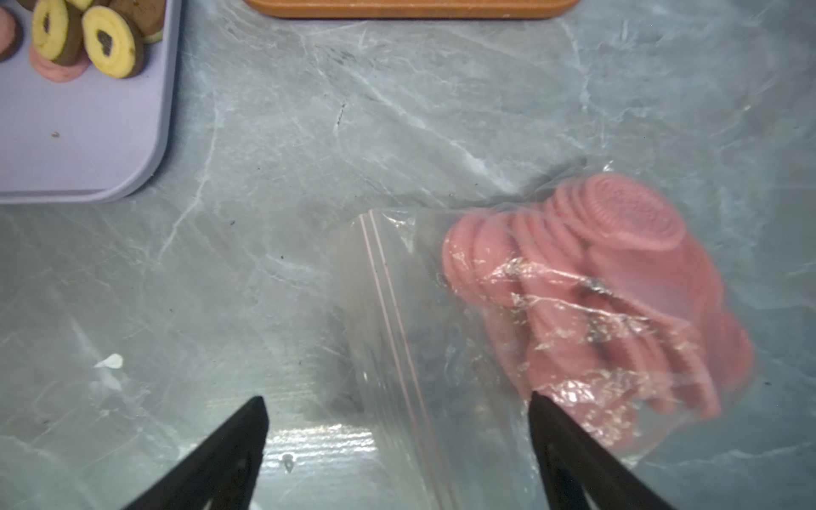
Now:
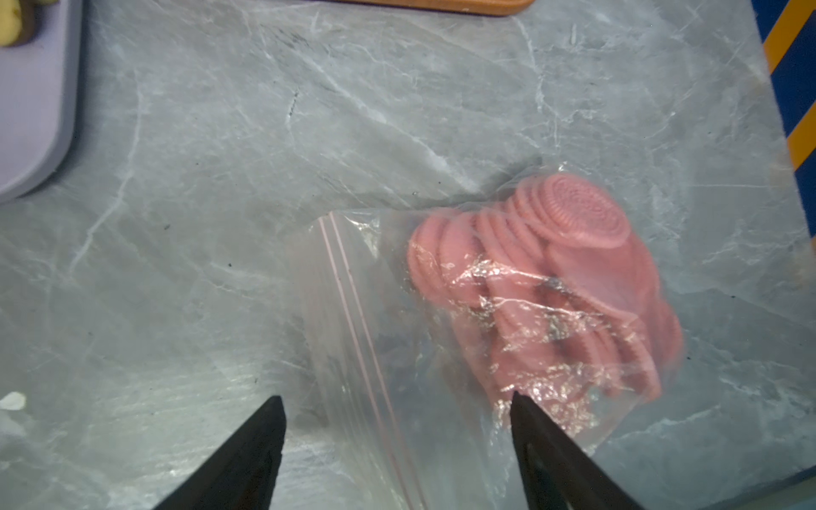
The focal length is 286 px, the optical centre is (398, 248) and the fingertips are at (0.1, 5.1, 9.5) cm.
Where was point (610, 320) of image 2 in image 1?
[658, 325]
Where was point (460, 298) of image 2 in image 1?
[492, 294]
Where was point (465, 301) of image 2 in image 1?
[497, 297]
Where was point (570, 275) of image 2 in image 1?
[611, 276]
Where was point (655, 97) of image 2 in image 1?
[724, 91]
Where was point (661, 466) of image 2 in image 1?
[730, 502]
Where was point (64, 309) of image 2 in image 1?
[153, 288]
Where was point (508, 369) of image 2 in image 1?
[541, 368]
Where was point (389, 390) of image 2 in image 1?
[420, 380]
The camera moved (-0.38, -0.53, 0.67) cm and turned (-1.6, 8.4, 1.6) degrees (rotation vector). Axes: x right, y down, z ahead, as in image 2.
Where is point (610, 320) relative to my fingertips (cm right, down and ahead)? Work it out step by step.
In image 1: (658, 325)
Lens distortion: small
Corrected for the turn = (658, 325) rotated by (1.6, -8.4, -1.6) degrees = (590, 303)
Shift in x = 590 − 610 = -20 px
Pixels from centre = 590 − 398 = 192 px
Depth = (focal length × move right − pixels from centre × move ahead) / shift = (286 × (-0.38) − 192 × 0.67) / (-20) = (-108.68 − 128.64) / (-20) = -237.32 / (-20) = 11.9 cm
Right of the camera ≈ 8.9 cm
Down from the camera ≈ 2.8 cm
From the fingertips = (right, down, depth) − fingertips = (8.9, 2.8, 11.9) − (0.1, 5.1, 9.5) = (8.8, -2.3, 2.4) cm
Between the fingers? no
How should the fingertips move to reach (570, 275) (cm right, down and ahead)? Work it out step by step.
In image 1: (611, 276)
Lens distortion: small
Corrected for the turn = (611, 276) rotated by (1.6, -8.4, -1.6) degrees = (552, 261)
Shift in x = 552 − 570 = -18 px
Pixels from centre = 552 − 398 = 154 px
Depth = (focal length × move right − pixels from centre × move ahead) / shift = (286 × (-0.38) − 154 × 0.67) / (-18) = (-108.68 − 103.18) / (-18) = -211.86 / (-18) = 11.8 cm
Right of the camera = (x − centre x) × depth / focal length = (570 − 398) × 11.8 / 286 = 7.1 cm
Down from the camera = (y − centre y) × depth / focal length = (275 − 248) × 11.8 / 286 = 1.1 cm
From the fingertips = (right, down, depth) − fingertips = (7.1, 1.1, 11.8) − (0.1, 5.1, 9.5) = (7.0, -4.0, 2.3) cm
Between the fingers? no
